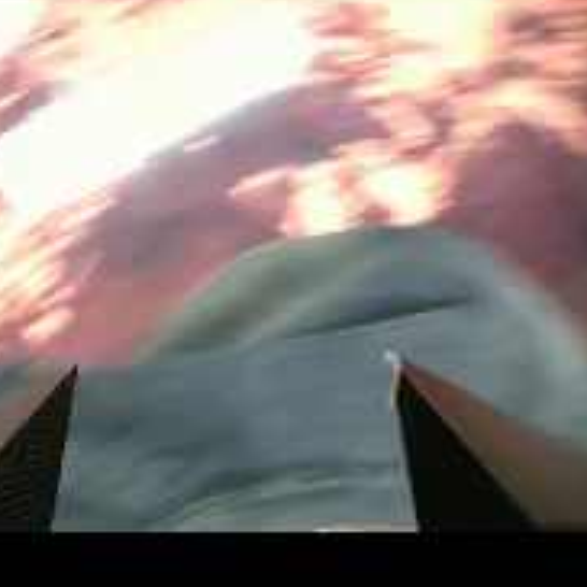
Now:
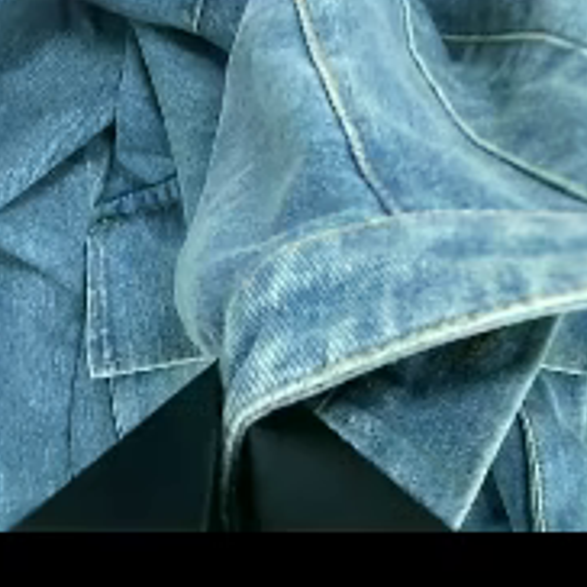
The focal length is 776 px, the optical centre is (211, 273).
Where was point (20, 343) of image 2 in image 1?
out of view
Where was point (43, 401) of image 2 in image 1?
out of view
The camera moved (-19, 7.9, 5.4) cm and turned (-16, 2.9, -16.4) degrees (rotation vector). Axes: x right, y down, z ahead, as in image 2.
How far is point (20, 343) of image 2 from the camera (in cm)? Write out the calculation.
Match in image 1: out of view, so can't triangulate
Depth by eye ≈ 35.3 cm
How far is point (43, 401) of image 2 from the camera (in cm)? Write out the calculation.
Match in image 1: out of view, so can't triangulate
Depth by eye ≈ 36.0 cm
